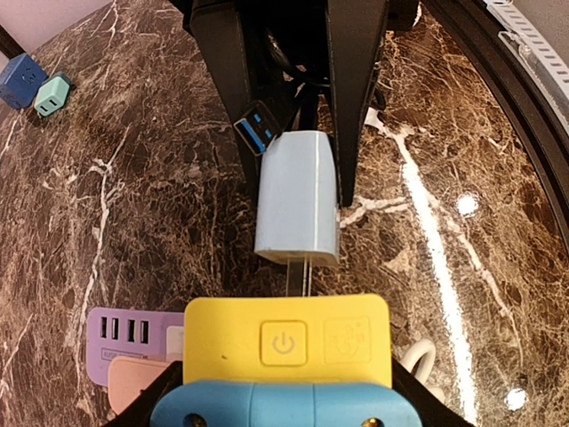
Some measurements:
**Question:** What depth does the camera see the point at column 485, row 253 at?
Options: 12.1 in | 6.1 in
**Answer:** 6.1 in

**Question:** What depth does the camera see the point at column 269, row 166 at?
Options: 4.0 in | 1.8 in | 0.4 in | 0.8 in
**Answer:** 4.0 in

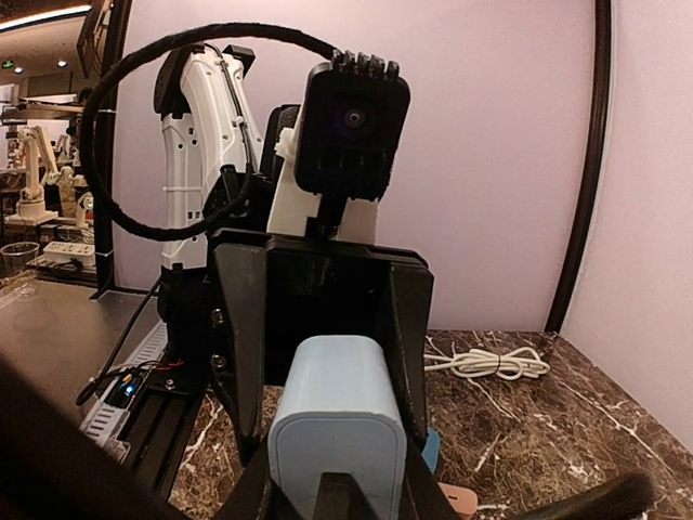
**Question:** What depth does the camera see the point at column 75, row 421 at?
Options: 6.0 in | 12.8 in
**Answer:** 12.8 in

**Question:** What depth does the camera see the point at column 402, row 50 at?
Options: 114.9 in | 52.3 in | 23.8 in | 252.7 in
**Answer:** 23.8 in

